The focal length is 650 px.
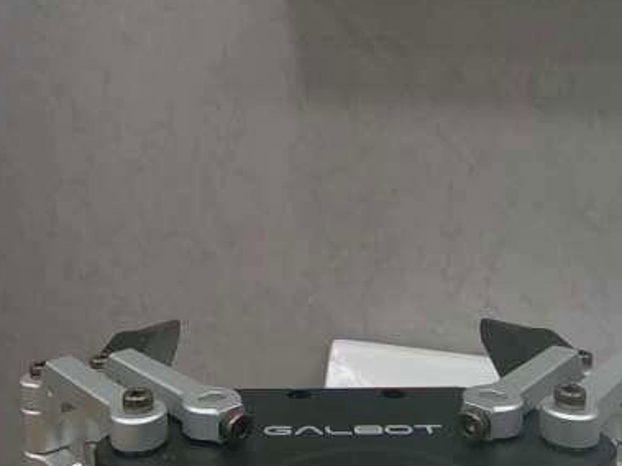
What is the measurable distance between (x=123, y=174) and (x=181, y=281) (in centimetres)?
12.4

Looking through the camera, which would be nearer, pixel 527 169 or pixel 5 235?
pixel 527 169

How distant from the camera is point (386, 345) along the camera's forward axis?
2.132 feet

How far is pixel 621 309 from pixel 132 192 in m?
0.48

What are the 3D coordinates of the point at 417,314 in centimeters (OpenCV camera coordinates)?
(10.4, 7.8, 64.2)

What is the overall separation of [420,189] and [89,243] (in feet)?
1.13

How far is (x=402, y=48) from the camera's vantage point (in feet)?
1.91

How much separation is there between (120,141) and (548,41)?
0.42 metres

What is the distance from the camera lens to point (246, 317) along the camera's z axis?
26.37 inches

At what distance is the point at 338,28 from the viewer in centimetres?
58.6

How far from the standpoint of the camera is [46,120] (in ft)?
2.12

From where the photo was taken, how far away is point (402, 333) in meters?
0.65

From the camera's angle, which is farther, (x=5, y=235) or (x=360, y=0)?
(x=5, y=235)

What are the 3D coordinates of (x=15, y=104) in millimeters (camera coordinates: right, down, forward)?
(-303, -132, 647)

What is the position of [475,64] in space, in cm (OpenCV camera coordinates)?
(14.8, -15.2, 57.7)

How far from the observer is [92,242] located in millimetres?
674

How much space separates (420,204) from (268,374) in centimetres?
23.9

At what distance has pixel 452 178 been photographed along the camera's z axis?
60.4 cm

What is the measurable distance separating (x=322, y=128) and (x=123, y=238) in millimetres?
237

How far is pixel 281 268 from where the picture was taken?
651mm
